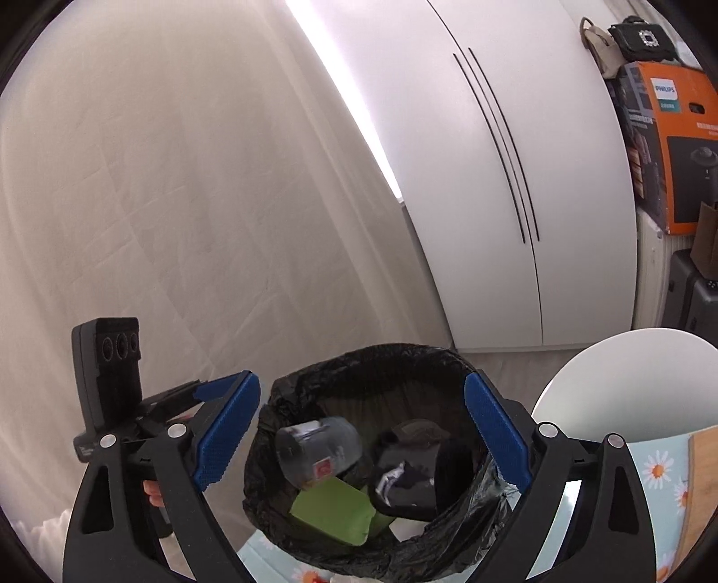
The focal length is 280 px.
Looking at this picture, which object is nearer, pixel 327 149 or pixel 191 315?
pixel 191 315

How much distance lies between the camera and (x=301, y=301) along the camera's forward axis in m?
0.708

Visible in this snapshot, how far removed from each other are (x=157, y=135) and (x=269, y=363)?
61.0 centimetres

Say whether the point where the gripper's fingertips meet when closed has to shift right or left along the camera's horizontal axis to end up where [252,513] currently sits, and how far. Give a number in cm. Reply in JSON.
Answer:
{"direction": "left", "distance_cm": 9.1}

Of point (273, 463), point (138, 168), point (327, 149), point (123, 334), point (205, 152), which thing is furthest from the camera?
point (327, 149)

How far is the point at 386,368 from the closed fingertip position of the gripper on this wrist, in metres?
0.195

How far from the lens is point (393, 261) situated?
1.055 meters

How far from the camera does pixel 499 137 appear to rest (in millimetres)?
786

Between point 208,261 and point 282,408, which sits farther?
point 208,261

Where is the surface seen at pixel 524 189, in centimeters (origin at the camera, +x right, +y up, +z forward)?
(62.6, 41.1, 84.4)

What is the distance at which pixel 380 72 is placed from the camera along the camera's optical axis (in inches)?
33.01

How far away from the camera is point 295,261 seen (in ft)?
2.310

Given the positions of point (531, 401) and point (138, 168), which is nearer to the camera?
point (138, 168)

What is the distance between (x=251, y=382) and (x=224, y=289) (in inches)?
20.04

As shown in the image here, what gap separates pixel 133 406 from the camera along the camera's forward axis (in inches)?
6.36

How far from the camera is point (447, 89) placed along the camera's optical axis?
768mm

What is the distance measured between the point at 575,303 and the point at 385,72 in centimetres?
127.0

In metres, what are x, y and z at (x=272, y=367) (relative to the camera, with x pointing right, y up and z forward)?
(-0.204, -0.165, 0.623)

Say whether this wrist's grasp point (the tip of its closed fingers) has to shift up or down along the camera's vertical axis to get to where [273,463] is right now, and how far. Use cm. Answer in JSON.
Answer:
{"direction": "down", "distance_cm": 13.8}

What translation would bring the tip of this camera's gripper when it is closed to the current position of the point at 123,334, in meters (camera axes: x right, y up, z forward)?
(-0.197, 0.006, 0.038)

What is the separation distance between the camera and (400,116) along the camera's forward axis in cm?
92.8

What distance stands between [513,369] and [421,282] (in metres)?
0.664

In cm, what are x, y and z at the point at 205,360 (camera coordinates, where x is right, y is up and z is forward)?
(-31.5, -12.9, 49.8)

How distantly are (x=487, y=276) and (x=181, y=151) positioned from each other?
4.001ft

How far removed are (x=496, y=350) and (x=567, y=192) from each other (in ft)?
2.975

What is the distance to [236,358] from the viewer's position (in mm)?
555

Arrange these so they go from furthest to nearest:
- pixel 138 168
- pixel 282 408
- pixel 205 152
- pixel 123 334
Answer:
pixel 205 152 → pixel 138 168 → pixel 282 408 → pixel 123 334
